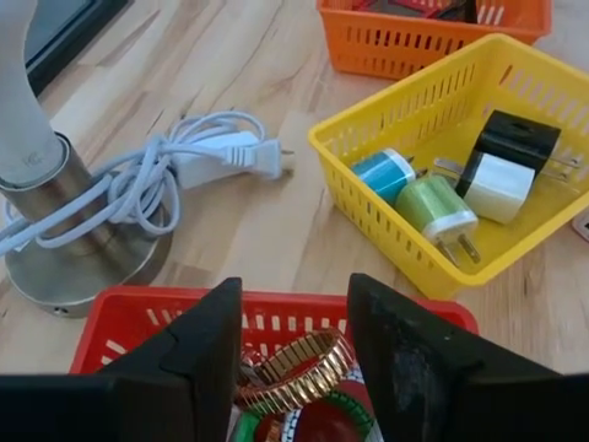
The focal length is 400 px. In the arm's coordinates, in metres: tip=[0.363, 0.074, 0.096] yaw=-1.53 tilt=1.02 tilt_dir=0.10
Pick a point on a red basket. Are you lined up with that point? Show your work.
Red basket: at (133, 322)
Going straight down, the gripper lands at: (305, 361)
Error right in the image ≈ -0.075 m
Error up in the image ≈ 0.023 m
Image right, in the arm's axes = (cos(yaw), sin(yaw)) = (cos(-1.53), sin(-1.53)) = (0.041, -0.999)
Image up, in the arm's axes = (-sin(yaw), cos(yaw)) = (0.999, 0.041)
Move = error right × image right + error up × image up = -0.075 × (0.041, -0.999) + 0.023 × (0.999, 0.041) = (0.020, 0.076) m
New position = tip + move = (0.363, 0.074) + (0.020, 0.076) = (0.383, 0.150) m
Distance to move = √(0.020² + 0.076²) = 0.079 m
Lined up (within 0.02 m)? 0.079 ≥ 0.02, so no
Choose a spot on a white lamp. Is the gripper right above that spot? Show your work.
White lamp: at (16, 146)
Going straight down, the gripper lands at: (305, 361)
Error right in the image ≈ -0.116 m
Error up in the image ≈ 0.079 m
Image right, in the arm's axes = (cos(yaw), sin(yaw)) = (cos(-1.53), sin(-1.53)) = (0.041, -0.999)
Image up, in the arm's axes = (-sin(yaw), cos(yaw)) = (0.999, 0.041)
Move = error right × image right + error up × image up = -0.116 × (0.041, -0.999) + 0.079 × (0.999, 0.041) = (0.074, 0.119) m
New position = tip + move = (0.363, 0.074) + (0.074, 0.119) = (0.437, 0.193) m
Distance to move = √(0.074² + 0.119²) = 0.140 m
Lined up (within 0.02 m)? 0.140 ≥ 0.02, so no
